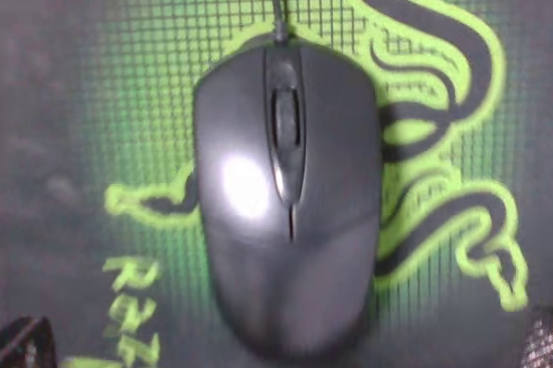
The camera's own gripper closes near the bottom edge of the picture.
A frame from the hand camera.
### do i go right to grab the Razer lettering at [147, 351]?
no

### Robot self-check: advance 10 cm in gripper direction; still short of the scroll wheel at [287, 120]?
no

### Along the approach vector, what's the offset from the TCP to the Razer lettering at [147, 351] in centimetres? A rough figure will do. Tell me briefly.
9 cm in the pointing direction.

